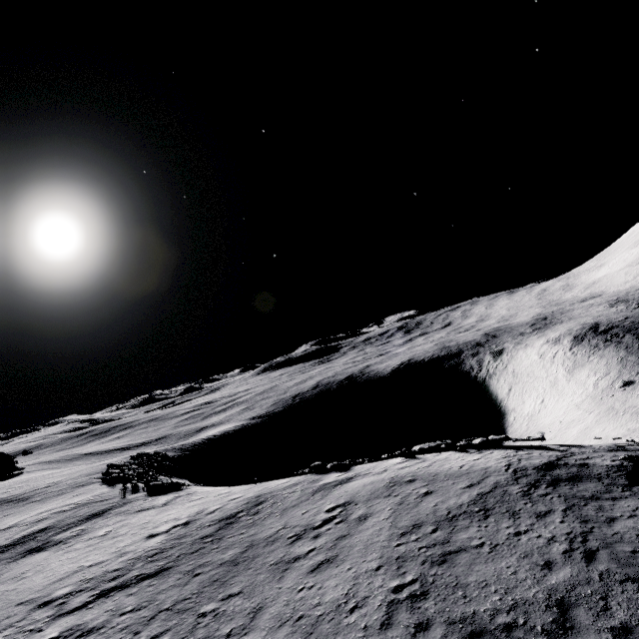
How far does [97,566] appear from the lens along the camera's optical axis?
15734 mm

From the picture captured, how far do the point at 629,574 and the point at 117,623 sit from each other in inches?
619

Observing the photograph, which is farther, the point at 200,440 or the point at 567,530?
the point at 200,440

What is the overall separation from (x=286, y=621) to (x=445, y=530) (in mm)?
5930

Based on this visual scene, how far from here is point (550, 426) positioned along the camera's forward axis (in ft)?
178

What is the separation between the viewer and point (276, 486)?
20.4 m

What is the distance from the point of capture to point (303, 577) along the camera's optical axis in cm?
1075

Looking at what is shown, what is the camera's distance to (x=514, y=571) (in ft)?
29.2

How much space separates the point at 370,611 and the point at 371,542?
9.53 feet

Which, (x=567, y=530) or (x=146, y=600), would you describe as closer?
(x=567, y=530)

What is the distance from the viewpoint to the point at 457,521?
11602 millimetres

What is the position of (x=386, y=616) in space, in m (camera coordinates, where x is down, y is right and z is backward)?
(7.84, 1.78, -8.44)

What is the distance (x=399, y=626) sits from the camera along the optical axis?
807cm

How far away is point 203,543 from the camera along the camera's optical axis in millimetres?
15008

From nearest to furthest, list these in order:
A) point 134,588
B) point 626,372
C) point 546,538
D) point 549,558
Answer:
1. point 549,558
2. point 546,538
3. point 134,588
4. point 626,372

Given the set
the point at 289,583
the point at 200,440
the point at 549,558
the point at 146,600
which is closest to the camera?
the point at 549,558

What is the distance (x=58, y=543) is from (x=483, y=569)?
82.3ft

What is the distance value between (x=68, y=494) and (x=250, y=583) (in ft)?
112

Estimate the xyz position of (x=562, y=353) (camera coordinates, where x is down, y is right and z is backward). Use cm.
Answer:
(710, 5013, -6588)

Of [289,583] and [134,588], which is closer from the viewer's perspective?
[289,583]

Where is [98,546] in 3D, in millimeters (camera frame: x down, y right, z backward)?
(12875, -12535, -18109)

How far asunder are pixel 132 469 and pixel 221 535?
117 ft

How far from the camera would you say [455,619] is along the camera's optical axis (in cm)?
792
